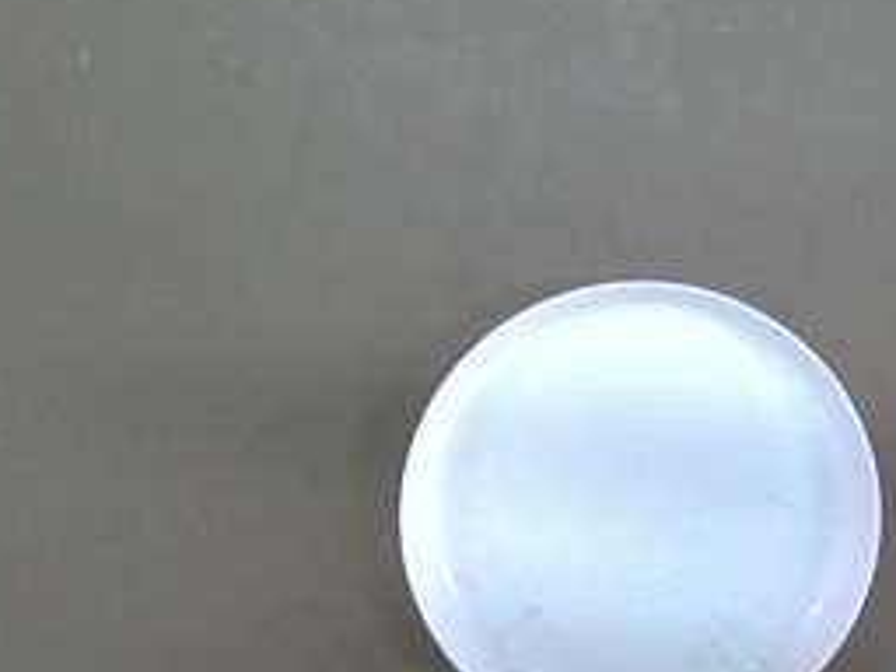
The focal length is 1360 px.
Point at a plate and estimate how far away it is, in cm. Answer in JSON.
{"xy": [638, 484], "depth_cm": 52.6}
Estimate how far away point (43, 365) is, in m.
0.526
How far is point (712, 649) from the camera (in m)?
0.538
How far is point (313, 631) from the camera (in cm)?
54.5
